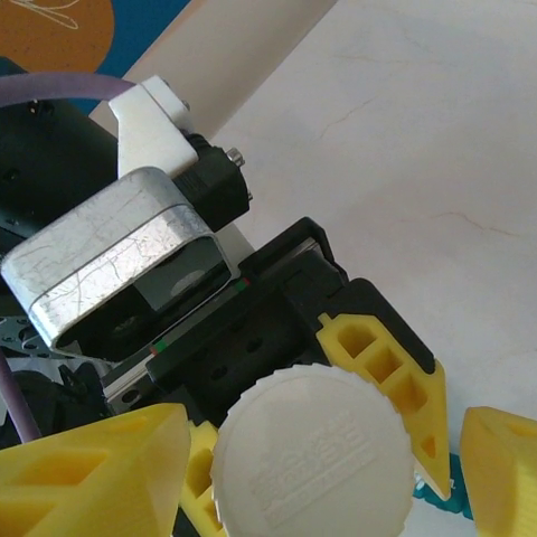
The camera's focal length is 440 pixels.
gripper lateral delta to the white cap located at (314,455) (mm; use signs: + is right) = -2
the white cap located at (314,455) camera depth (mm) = 86
